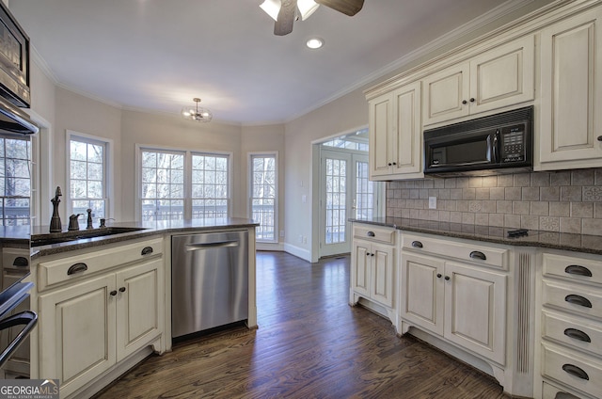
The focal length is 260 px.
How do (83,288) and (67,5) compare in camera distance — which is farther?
(67,5)

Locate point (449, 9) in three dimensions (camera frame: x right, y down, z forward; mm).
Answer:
(1223, -1564, 2170)

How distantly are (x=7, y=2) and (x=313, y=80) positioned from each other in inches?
113

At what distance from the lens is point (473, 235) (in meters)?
1.78

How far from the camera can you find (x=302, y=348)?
82.1 inches

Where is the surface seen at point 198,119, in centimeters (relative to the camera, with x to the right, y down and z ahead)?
(-160, -124, 409)

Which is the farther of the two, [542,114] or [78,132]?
[78,132]

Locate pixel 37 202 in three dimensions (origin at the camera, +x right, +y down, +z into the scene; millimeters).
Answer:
(-3244, 40, 3232)

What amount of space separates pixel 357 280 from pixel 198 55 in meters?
3.04

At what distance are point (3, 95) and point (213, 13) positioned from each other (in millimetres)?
1650

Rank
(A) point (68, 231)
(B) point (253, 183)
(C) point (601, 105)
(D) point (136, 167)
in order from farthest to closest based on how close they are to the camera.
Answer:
1. (B) point (253, 183)
2. (D) point (136, 167)
3. (A) point (68, 231)
4. (C) point (601, 105)

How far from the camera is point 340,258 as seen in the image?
500 centimetres

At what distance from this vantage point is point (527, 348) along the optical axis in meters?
1.57

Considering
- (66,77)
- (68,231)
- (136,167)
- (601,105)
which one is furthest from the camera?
(136,167)

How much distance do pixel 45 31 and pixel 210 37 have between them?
5.09ft

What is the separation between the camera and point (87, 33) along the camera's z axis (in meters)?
2.54

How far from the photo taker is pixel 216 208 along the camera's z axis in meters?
5.60

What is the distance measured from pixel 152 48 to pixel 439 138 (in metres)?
3.01

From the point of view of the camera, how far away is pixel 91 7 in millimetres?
2186

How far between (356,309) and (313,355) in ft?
3.19

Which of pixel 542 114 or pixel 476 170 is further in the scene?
pixel 476 170

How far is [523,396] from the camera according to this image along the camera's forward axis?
158 centimetres

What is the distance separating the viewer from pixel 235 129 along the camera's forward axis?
5695 mm
